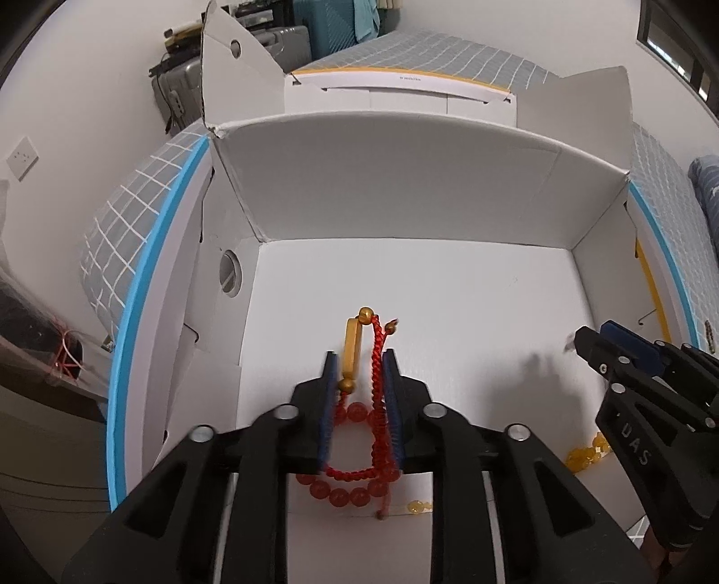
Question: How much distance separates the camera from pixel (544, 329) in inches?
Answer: 7.8 inches

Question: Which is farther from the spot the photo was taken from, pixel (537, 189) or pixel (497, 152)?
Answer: pixel (537, 189)

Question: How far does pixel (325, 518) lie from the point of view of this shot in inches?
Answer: 5.5 inches

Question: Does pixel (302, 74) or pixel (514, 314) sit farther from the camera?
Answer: pixel (302, 74)

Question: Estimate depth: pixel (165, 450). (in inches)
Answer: 3.5 inches

